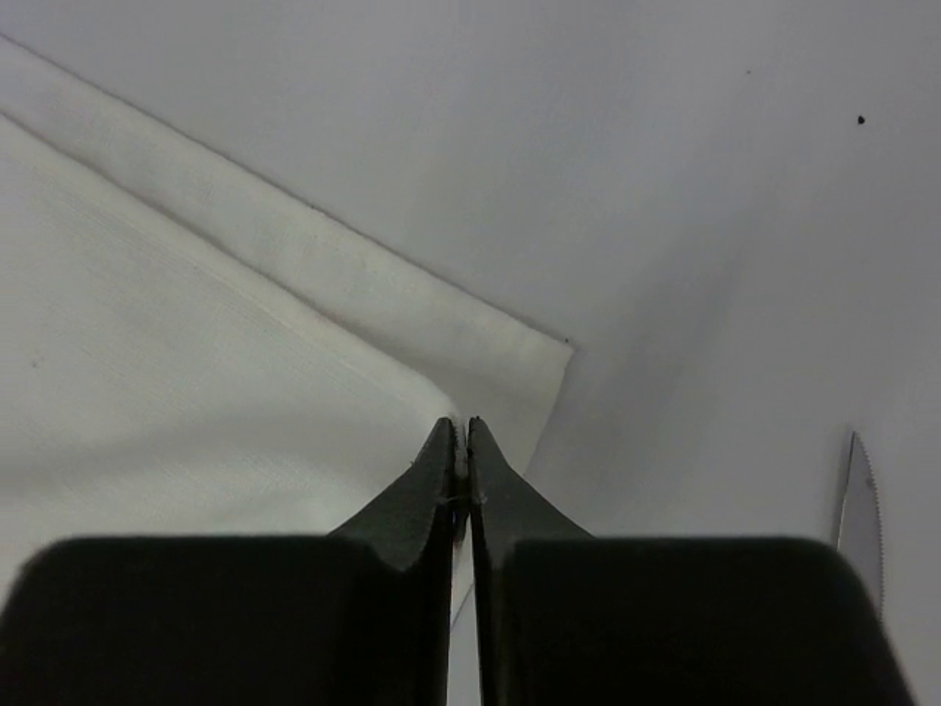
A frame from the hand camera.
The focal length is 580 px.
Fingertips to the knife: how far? The knife lies roughly 13.1 centimetres from the fingertips.
